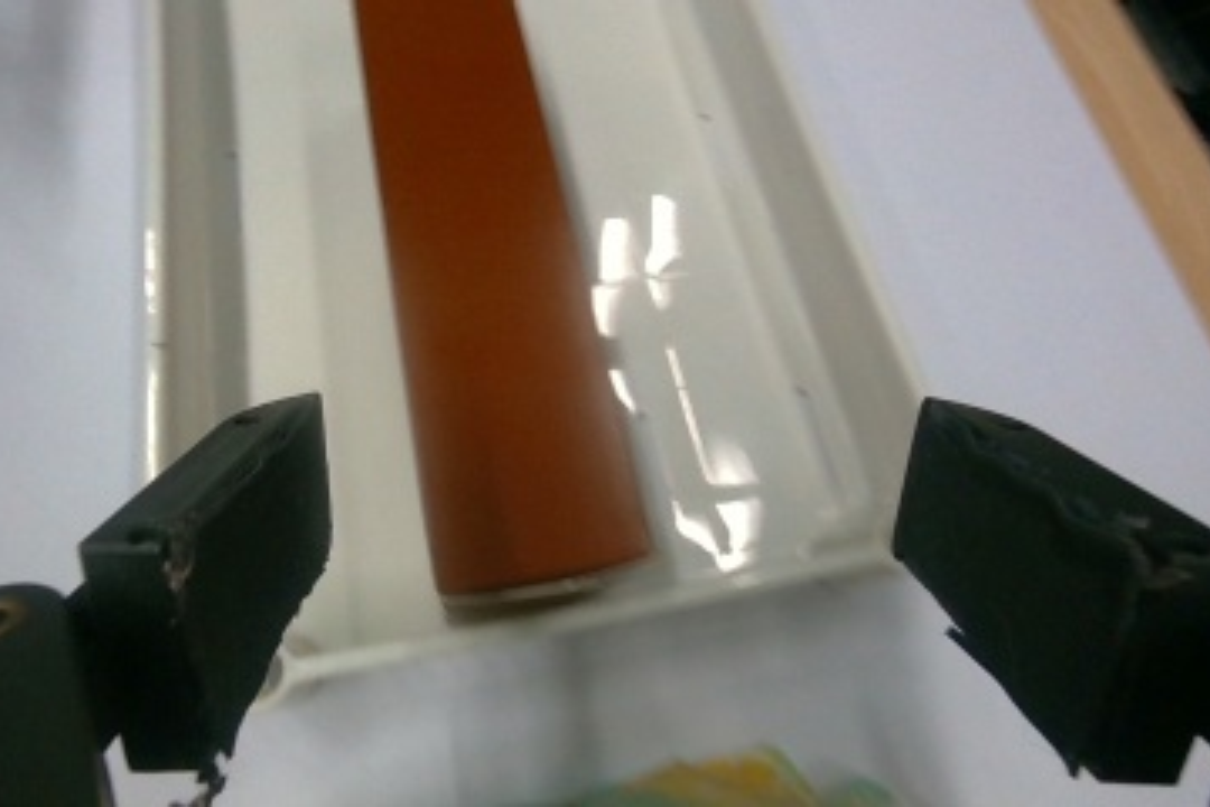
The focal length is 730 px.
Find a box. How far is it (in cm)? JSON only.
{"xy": [502, 304], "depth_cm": 17.8}
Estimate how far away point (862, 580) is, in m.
0.223
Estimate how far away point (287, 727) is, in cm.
19.1
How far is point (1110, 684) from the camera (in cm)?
6.3
